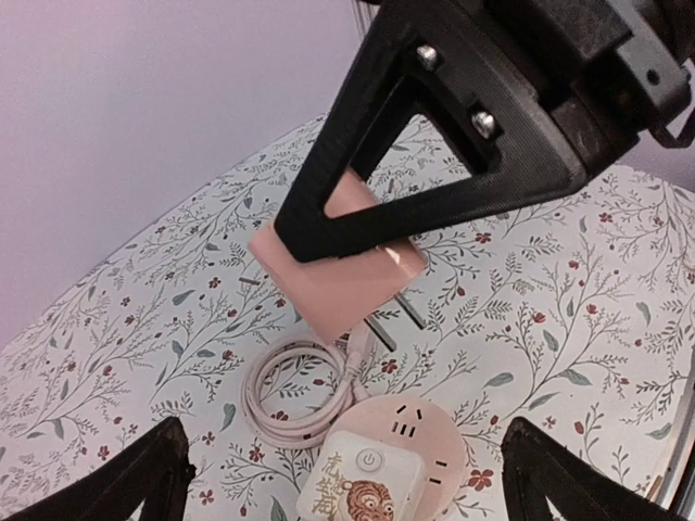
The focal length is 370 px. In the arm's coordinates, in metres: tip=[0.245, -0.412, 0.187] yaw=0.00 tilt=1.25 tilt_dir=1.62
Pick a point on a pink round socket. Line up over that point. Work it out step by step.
Pink round socket: at (399, 420)
Where the gripper would land: (379, 498)
Offset right in the picture ≈ 0.012 m
Offset up in the picture ≈ 0.065 m
Picture right, in the arm's axes = (cos(yaw), sin(yaw)) = (cos(0.00), sin(0.00)) = (1.000, 0.000)
Picture up, in the arm's axes = (-sin(yaw), cos(yaw)) = (0.000, 1.000)
Move = offset right · picture right + offset up · picture up = 0.012 · (1.000, 0.000) + 0.065 · (0.000, 1.000) = (0.012, 0.065) m
New position = tip + move = (0.245, -0.412) + (0.012, 0.065) = (0.257, -0.347) m
Distance to move = √(0.012² + 0.065²) = 0.066 m
Lined up before the move (within 0.02 m)? 0.066 ≥ 0.02, so no
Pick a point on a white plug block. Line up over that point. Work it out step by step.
White plug block: at (363, 478)
Where the gripper would land: (379, 498)
Offset right in the picture ≈ -0.007 m
Offset up in the picture ≈ 0.012 m
Picture right, in the arm's axes = (cos(yaw), sin(yaw)) = (cos(0.00), sin(0.00)) = (1.000, 0.000)
Picture up, in the arm's axes = (-sin(yaw), cos(yaw)) = (0.000, 1.000)
Move = offset right · picture right + offset up · picture up = -0.007 · (1.000, 0.000) + 0.012 · (0.000, 1.000) = (-0.007, 0.012) m
New position = tip + move = (0.245, -0.412) + (-0.007, 0.012) = (0.238, -0.400) m
Distance to move = √((-0.007)² + 0.012²) = 0.014 m
Lined up before the move (within 0.02 m)? 0.014 < 0.02, so yes
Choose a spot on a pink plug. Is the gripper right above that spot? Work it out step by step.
Pink plug: at (337, 293)
Where the gripper would land: (379, 498)
Offset right in the picture ≈ 0.001 m
Offset up in the picture ≈ 0.039 m
Picture right, in the arm's axes = (cos(yaw), sin(yaw)) = (cos(0.00), sin(0.00)) = (1.000, 0.000)
Picture up, in the arm's axes = (-sin(yaw), cos(yaw)) = (0.000, 1.000)
Move = offset right · picture right + offset up · picture up = 0.001 · (1.000, 0.000) + 0.039 · (0.000, 1.000) = (0.001, 0.039) m
New position = tip + move = (0.245, -0.412) + (0.001, 0.039) = (0.246, -0.373) m
Distance to move = √(0.001² + 0.039²) = 0.039 m
Lined up (within 0.02 m)? 0.039 ≥ 0.02, so no
